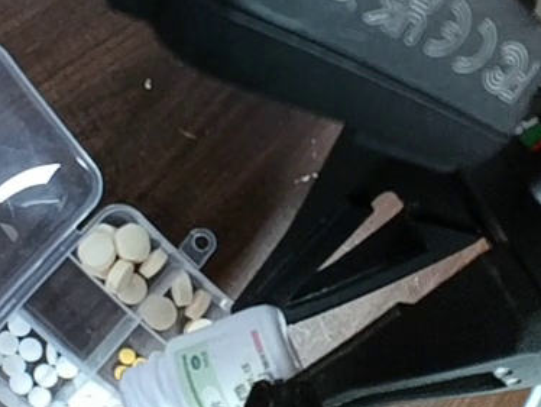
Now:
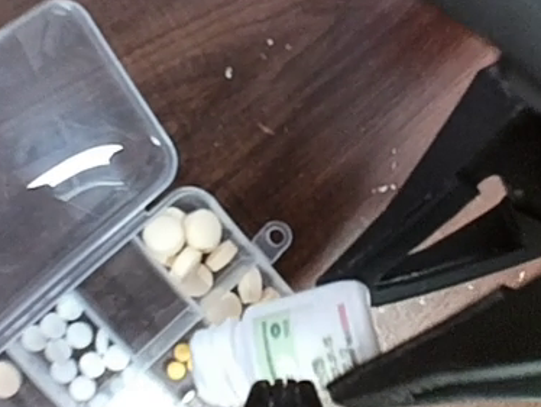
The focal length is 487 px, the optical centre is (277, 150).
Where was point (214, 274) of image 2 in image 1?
[148, 281]
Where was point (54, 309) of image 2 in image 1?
[5, 327]
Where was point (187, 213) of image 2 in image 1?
[117, 228]
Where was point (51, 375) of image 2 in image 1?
[10, 388]
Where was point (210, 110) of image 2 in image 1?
[132, 124]
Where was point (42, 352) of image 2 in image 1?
[0, 368]
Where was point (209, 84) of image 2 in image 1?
[130, 97]
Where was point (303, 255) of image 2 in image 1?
[234, 249]
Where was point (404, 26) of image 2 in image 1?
hidden
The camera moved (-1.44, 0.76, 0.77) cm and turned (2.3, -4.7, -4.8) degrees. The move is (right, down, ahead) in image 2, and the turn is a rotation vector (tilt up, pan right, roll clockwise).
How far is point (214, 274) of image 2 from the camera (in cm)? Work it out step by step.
In image 1: (148, 281)
Lens distortion: too large to triangulate
Depth ~ 15.5 cm
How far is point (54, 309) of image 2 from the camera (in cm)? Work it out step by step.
In image 1: (5, 327)
Lens distortion: too large to triangulate
Depth ~ 13.7 cm
